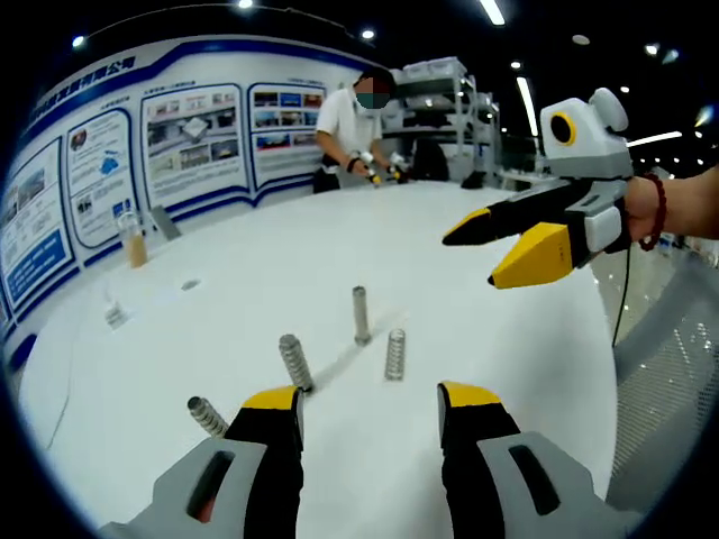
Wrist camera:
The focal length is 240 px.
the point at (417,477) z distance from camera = 106 millimeters
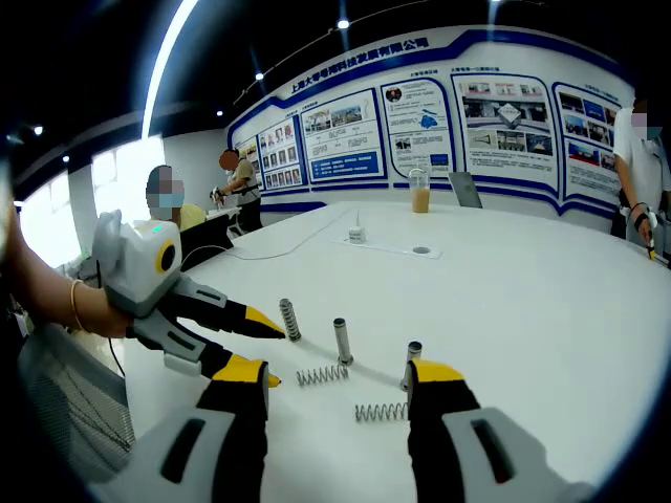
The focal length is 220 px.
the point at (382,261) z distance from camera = 450 millimeters
